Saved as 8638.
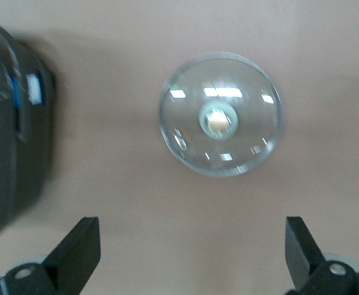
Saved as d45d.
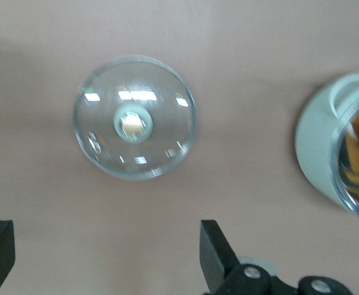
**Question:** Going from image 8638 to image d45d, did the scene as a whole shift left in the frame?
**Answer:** yes

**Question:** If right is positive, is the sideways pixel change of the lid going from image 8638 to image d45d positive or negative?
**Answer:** negative

